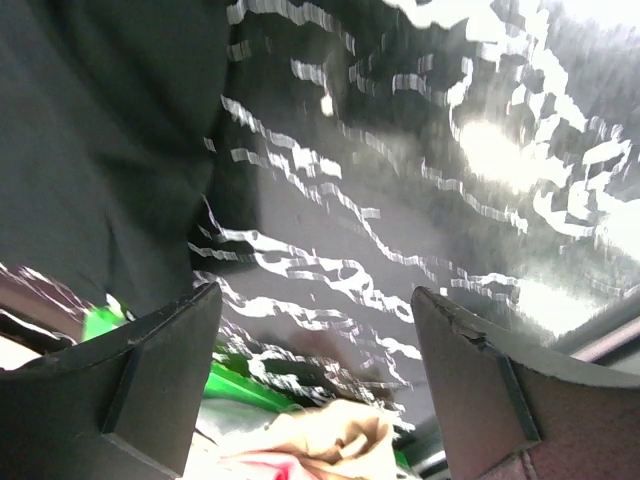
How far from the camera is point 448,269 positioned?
23.0 centimetres

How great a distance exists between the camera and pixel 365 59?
16.8 centimetres

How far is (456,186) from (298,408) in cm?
25.3

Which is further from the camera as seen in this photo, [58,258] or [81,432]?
[58,258]

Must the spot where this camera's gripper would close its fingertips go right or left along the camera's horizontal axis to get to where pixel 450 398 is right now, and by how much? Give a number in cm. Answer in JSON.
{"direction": "right", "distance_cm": 3.8}

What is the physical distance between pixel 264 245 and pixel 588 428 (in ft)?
0.677

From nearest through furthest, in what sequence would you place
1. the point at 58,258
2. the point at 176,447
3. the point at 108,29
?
the point at 176,447 < the point at 108,29 < the point at 58,258

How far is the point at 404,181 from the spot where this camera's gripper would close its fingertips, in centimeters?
8.5

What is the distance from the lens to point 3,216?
27.6 centimetres

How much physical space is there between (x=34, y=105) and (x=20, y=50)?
0.029 meters

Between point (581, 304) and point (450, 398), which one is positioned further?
point (581, 304)

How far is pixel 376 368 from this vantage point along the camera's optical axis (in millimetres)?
303

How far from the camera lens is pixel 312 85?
17.9 centimetres

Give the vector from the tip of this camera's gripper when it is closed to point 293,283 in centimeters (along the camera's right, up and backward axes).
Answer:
(-1.7, -0.7, -11.3)

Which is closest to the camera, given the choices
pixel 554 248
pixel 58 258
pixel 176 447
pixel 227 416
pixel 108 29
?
pixel 176 447

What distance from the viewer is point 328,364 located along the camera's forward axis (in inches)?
12.29

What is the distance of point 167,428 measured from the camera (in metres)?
0.099

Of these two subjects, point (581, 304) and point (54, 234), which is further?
point (54, 234)

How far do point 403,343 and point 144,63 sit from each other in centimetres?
23.3

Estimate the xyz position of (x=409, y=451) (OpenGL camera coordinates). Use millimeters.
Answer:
(86, -202, -376)

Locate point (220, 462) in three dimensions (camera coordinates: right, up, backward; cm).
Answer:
(-8.6, -18.6, -32.9)

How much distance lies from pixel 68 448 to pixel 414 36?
17.2cm

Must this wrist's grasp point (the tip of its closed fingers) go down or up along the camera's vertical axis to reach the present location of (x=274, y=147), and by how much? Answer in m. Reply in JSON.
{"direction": "up", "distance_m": 0.069}

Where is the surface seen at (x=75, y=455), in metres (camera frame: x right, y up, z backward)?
(-0.042, -0.036, -0.065)

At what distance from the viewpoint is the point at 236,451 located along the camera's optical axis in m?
0.319

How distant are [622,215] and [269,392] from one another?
0.960 feet

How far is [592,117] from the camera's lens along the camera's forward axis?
0.541 feet
